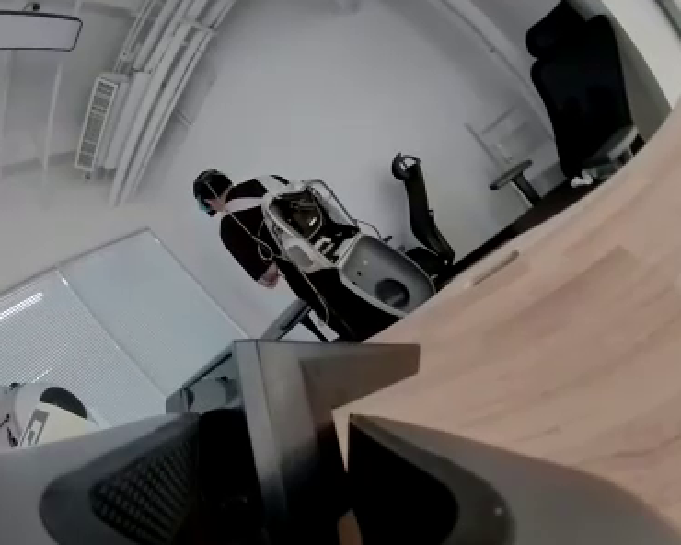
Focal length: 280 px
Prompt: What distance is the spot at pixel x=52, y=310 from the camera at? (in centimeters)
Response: 135.0 cm

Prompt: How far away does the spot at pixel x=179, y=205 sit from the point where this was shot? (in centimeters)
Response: 249.9 cm

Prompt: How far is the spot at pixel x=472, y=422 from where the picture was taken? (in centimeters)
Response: 31.0 cm

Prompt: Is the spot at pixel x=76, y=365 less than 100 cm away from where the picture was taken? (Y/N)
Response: N

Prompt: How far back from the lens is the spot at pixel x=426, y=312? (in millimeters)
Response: 620 mm

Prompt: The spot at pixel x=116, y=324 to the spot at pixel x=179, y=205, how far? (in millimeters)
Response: 1386 mm

